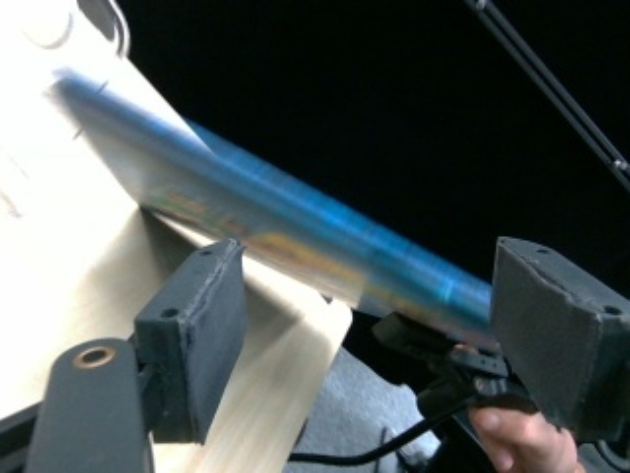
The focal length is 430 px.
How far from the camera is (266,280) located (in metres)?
0.44

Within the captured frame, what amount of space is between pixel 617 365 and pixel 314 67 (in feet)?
3.37

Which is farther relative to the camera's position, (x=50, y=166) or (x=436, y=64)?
(x=436, y=64)

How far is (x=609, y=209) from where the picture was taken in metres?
0.98

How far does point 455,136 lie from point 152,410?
1.02 metres

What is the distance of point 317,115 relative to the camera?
104.3cm

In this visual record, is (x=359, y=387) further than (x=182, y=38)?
Yes

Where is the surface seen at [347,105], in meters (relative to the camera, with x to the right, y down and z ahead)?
(0.079, -0.313, 1.018)

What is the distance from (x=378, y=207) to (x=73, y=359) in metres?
1.05

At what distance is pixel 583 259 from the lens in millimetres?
1031

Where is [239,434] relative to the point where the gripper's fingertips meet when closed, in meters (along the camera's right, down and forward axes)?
(-0.068, 0.130, 0.187)

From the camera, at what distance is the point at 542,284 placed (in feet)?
0.25

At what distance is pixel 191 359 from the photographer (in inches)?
2.80

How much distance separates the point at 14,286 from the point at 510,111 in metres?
0.97

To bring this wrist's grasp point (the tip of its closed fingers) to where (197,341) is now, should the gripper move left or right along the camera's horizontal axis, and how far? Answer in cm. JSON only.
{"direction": "left", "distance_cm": 3.5}

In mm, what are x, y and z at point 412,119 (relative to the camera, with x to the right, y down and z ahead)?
(231, -276, 995)

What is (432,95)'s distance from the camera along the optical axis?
0.97 m

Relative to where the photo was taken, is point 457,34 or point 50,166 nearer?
point 50,166

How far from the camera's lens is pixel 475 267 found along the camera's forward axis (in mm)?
1110

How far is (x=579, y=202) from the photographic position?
38.80 inches

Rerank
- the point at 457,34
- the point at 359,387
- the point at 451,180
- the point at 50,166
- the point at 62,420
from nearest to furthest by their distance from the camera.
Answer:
the point at 62,420
the point at 50,166
the point at 457,34
the point at 451,180
the point at 359,387

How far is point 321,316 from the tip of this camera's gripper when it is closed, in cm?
36.2

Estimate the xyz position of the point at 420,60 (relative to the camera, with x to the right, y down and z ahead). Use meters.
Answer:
(0.237, -0.394, 0.943)

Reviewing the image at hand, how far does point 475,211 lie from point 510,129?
0.693 ft

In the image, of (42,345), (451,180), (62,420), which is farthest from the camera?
(451,180)

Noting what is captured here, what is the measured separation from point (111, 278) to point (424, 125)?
0.85m

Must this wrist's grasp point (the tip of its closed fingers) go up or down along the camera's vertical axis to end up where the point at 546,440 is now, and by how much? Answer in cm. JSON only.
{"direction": "down", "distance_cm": 12.5}
